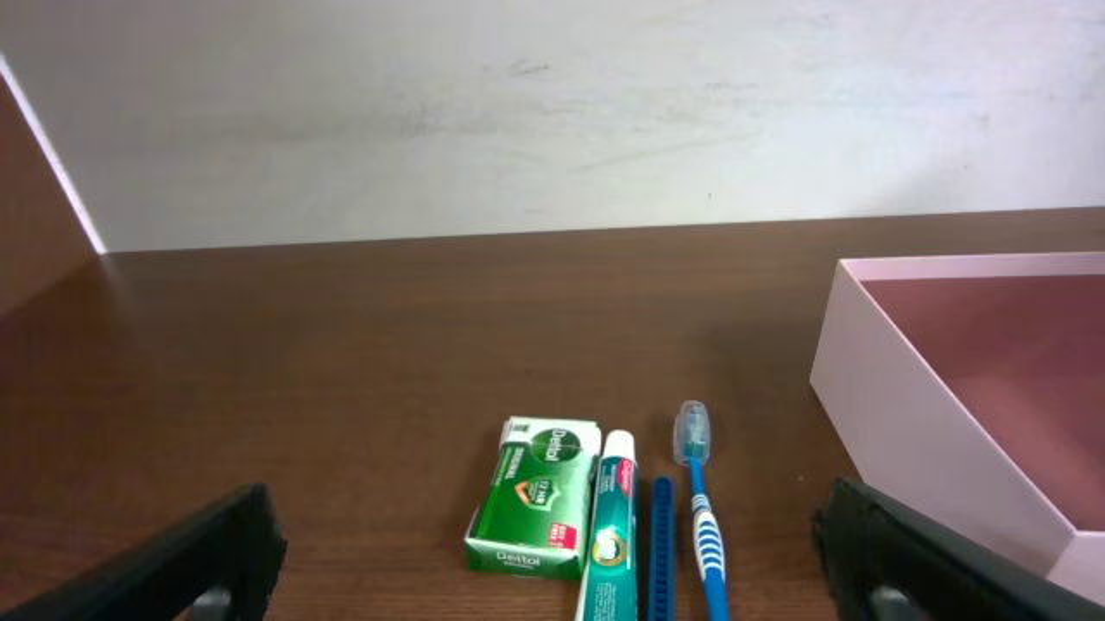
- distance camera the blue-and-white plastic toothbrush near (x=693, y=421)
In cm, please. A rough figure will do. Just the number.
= 33
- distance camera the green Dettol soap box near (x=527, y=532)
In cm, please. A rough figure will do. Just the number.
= 26
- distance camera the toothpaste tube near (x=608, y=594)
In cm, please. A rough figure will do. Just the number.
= 25
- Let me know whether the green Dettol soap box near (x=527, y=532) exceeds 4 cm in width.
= Yes.
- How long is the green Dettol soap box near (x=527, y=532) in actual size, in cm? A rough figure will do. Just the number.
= 8
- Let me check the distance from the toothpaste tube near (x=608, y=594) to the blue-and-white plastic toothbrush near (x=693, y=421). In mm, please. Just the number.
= 115
